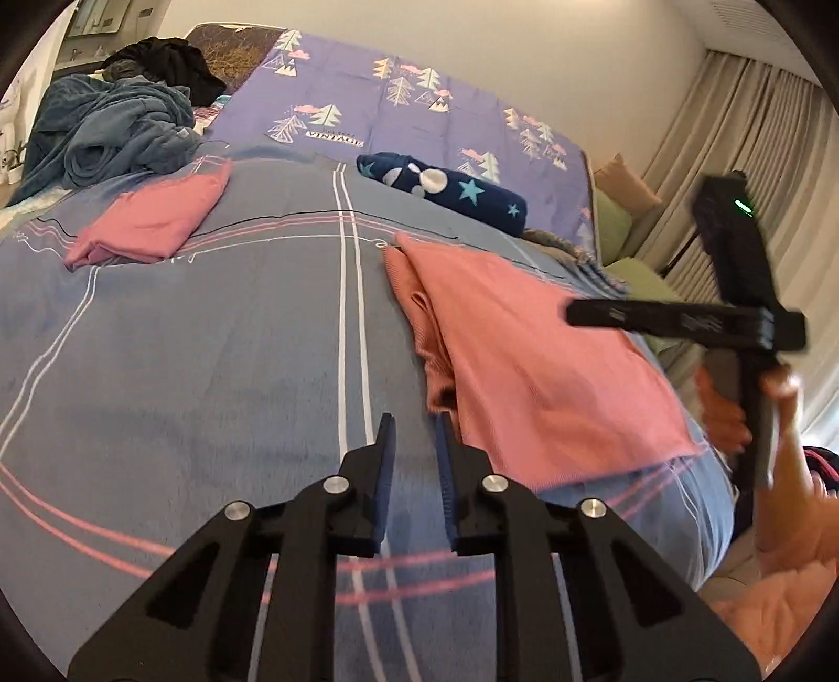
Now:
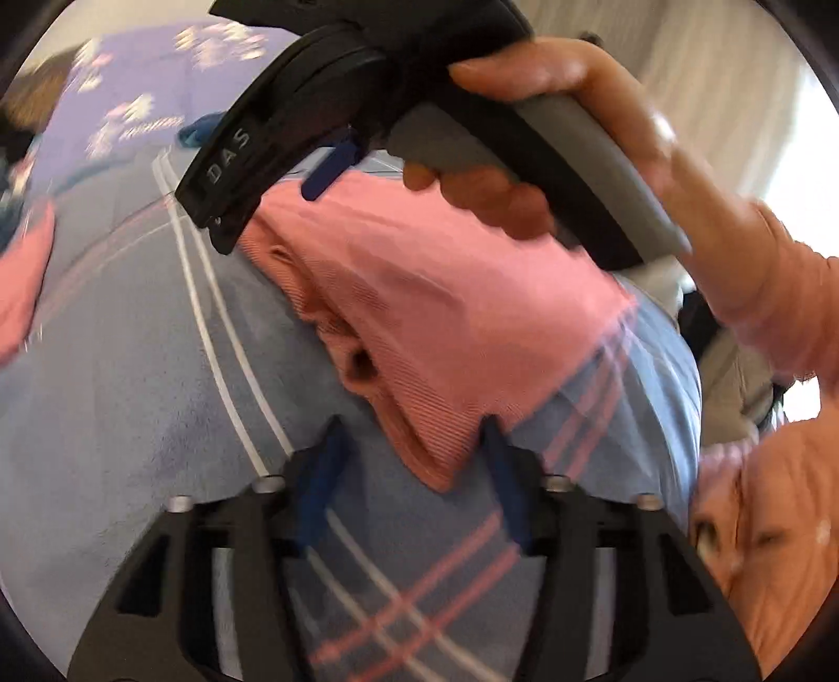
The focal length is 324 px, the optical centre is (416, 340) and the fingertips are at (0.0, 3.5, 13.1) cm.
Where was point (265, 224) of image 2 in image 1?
[415, 271]
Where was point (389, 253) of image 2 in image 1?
[503, 334]
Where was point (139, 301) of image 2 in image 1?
[295, 283]
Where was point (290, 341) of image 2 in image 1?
[402, 363]
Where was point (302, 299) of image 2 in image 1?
[423, 337]
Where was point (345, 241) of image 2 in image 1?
[473, 312]
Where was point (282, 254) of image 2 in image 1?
[421, 300]
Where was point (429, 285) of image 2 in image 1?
[524, 370]
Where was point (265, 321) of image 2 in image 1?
[390, 342]
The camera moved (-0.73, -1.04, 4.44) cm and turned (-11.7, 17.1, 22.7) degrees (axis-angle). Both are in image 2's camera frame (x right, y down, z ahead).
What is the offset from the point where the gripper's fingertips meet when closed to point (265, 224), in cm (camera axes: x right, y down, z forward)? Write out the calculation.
Match in image 1: (415, 271)
Lens distortion: too large to triangulate
Estimated depth ~ 18.2 cm
Right of the camera ~ -9.7 cm
Down from the camera ~ -7.4 cm
Offset = (right, down, depth) - fingertips = (-9.7, -7.4, 18.2) - (0.0, 3.5, 13.1) = (-9.7, -10.9, 5.1) cm
Would the fingertips close on that exact spot? no
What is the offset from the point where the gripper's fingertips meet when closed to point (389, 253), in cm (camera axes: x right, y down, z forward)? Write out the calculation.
Match in image 1: (503, 334)
Lens distortion: small
With the camera's turn undone = (503, 334) rotated by (11.7, -17.1, -22.7) degrees = (385, 255)
Parallax in x = 385 - 389 = -4 px, too small to triangulate
Estimated depth ~ 20.1 cm
Right of the camera = (x - centre x) * depth / focal length = (389 - 416) * 20.1 / 324 = -1.7 cm
Down from the camera = (y - centre y) * depth / focal length = (253 - 340) * 20.1 / 324 = -5.4 cm
Offset = (right, down, depth) - fingertips = (-1.7, -5.4, 20.1) - (0.0, 3.5, 13.1) = (-1.7, -8.9, 7.0) cm
Would the fingertips close on that exact spot? no
